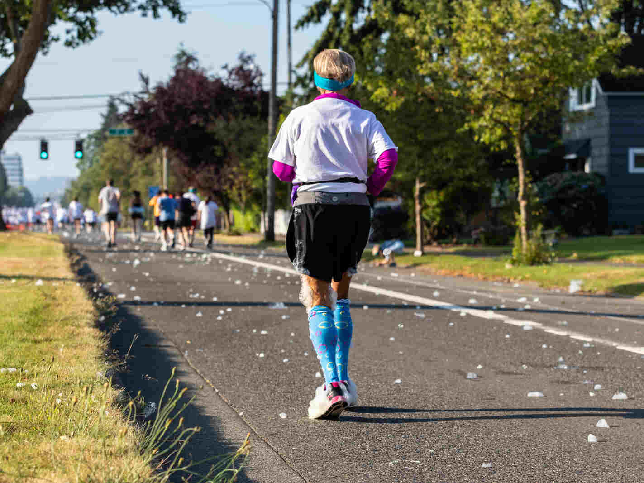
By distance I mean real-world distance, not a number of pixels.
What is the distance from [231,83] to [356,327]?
127ft

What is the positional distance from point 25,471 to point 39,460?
20 centimetres

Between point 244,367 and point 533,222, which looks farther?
point 533,222

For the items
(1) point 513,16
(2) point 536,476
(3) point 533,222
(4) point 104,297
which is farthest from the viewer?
(3) point 533,222

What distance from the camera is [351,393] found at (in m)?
5.23

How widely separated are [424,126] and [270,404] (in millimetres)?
17335

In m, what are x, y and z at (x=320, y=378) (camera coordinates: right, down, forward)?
(-0.01, 0.99, 6.38)

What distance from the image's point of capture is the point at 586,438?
4690 millimetres

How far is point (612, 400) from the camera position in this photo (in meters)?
5.61

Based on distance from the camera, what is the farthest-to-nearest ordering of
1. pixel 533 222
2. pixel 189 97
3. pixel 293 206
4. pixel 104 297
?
pixel 189 97 > pixel 533 222 > pixel 104 297 > pixel 293 206

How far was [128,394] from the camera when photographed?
214 inches

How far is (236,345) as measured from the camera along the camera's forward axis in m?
7.90

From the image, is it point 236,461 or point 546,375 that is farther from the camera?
point 546,375

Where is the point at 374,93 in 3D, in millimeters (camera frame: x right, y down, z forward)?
(1187, -3307, 19830)

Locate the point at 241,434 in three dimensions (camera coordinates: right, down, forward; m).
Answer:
(-0.43, 1.04, 4.78)

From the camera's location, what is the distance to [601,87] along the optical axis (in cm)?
3228

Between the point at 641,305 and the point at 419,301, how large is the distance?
2.92 metres

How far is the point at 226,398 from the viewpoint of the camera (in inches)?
225

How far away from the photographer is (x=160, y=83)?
46.6m

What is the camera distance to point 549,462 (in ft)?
14.0

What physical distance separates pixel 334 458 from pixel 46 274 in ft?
34.5

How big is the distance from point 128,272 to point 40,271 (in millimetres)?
2590

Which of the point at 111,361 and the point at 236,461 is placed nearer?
the point at 236,461
